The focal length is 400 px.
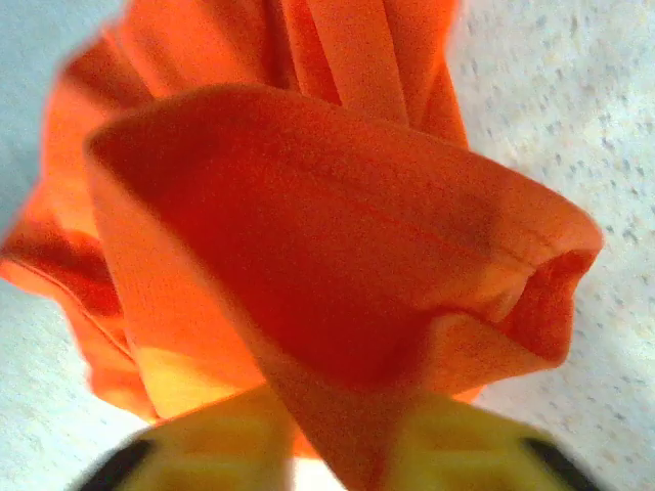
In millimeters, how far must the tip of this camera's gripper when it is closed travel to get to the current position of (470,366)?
67

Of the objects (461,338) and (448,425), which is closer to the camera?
(448,425)

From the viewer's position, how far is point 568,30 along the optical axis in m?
0.163

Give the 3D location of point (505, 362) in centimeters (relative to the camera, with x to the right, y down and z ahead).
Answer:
(6.4, 4.1, 14.5)

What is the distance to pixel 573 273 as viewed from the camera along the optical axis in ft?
0.500

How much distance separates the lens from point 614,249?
0.151 m

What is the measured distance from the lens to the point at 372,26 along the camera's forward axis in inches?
7.09

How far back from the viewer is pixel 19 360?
1.036 ft

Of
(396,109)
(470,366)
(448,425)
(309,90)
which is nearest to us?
(448,425)

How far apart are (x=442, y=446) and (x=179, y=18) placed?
0.261 m

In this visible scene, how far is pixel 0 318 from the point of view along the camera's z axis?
0.332 metres

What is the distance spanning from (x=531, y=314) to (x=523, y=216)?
40mm

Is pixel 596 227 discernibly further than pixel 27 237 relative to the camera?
No

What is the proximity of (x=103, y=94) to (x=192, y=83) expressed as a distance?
62mm

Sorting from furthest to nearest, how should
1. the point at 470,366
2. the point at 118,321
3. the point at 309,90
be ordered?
the point at 118,321 → the point at 309,90 → the point at 470,366

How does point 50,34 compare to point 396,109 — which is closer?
point 396,109

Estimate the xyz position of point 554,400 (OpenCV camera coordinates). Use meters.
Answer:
(0.088, 0.059, 0.156)

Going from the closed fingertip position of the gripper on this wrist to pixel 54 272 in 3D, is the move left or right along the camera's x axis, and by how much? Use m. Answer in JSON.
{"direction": "left", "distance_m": 0.168}

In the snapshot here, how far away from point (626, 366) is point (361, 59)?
16.4 centimetres

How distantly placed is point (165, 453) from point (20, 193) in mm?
366

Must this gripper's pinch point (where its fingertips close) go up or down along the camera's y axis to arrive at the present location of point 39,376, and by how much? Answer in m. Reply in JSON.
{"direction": "down", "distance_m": 0.063}

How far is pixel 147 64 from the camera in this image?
0.802 feet

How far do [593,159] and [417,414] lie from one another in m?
0.139

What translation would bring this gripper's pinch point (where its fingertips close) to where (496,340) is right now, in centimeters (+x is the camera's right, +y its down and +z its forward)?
(6.0, -0.1, 5.3)

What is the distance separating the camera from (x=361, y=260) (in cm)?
13.6

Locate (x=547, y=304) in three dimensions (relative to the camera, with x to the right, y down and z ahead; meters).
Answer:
(0.084, 0.021, 0.153)

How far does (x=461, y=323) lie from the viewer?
0.141 metres
